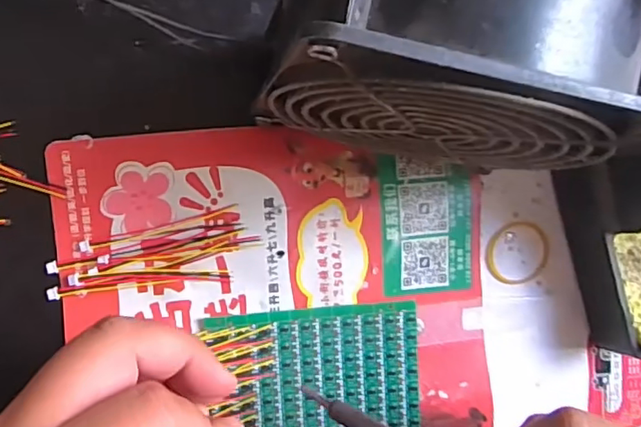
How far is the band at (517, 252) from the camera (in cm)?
26.8
